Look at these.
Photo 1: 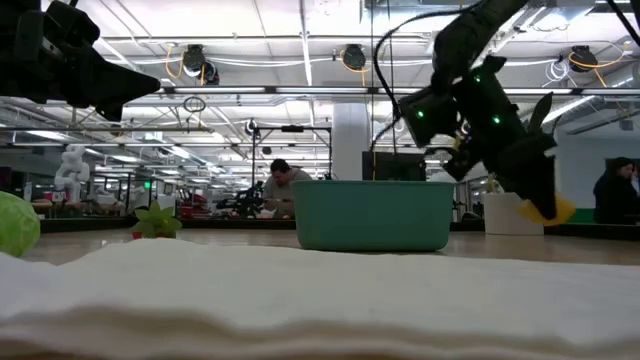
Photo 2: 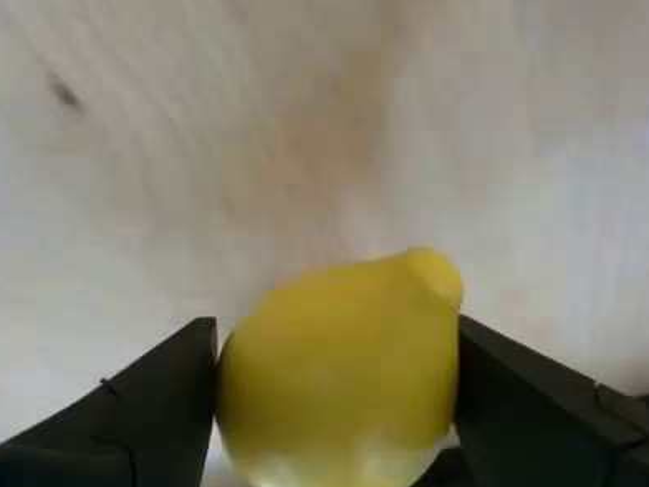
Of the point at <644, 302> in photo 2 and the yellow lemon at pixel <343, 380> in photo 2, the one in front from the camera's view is the yellow lemon at pixel <343, 380> in photo 2.
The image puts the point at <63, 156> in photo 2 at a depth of 11.2 centimetres.
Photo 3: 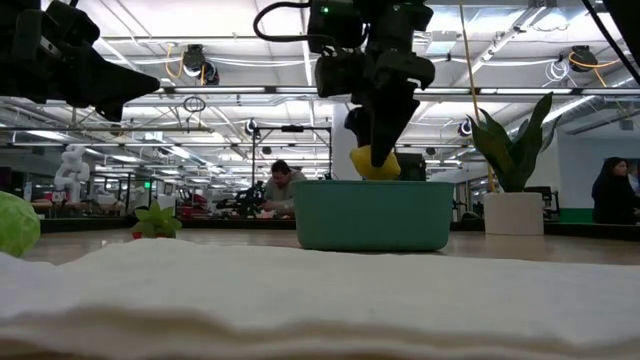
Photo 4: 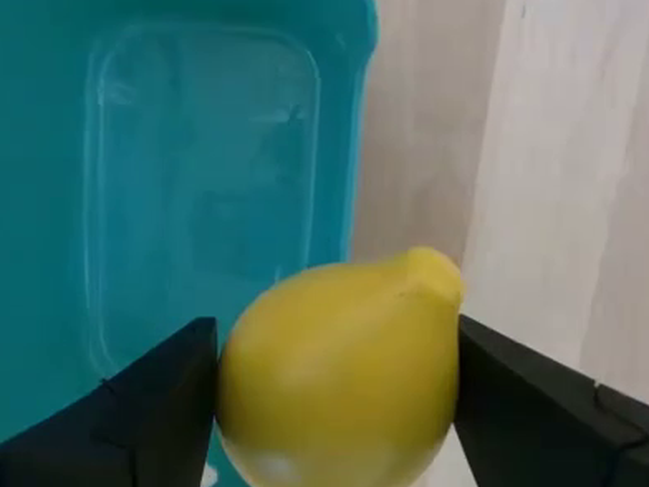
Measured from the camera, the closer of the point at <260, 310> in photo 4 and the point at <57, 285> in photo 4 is the point at <260, 310> in photo 4.
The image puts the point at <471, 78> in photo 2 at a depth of 11.7 centimetres.
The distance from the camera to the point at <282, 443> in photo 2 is 9.3 centimetres.
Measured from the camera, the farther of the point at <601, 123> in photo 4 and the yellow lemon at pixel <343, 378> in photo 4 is the point at <601, 123> in photo 4.
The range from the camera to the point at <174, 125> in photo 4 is 18.7 centimetres.
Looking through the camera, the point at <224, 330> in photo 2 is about 16.3 centimetres away.
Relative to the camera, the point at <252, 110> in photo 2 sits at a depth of 11.3 centimetres.
